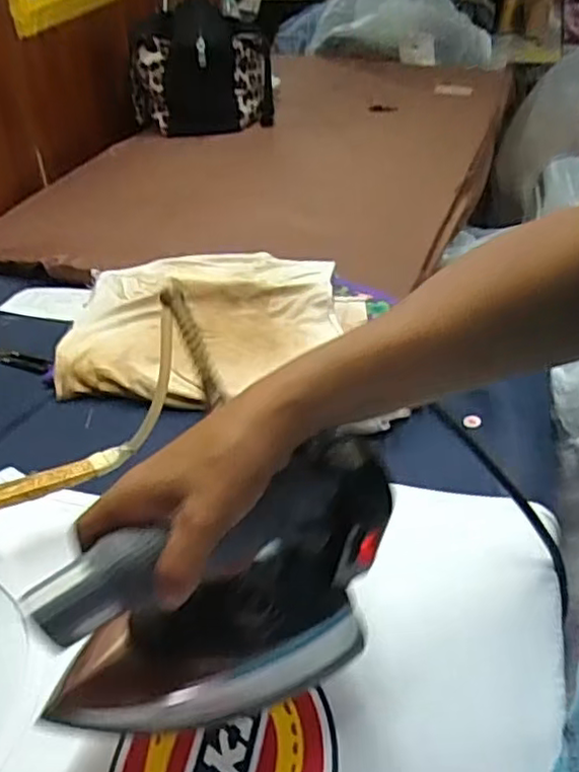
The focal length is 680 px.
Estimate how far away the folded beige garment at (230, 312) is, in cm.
76.6
